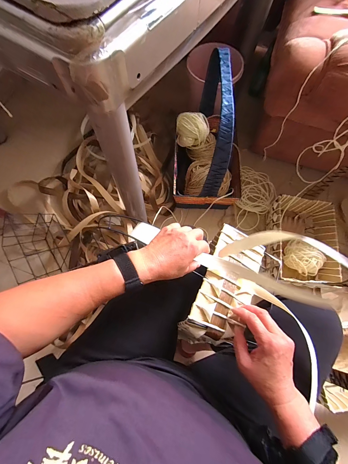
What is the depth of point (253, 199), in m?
0.989
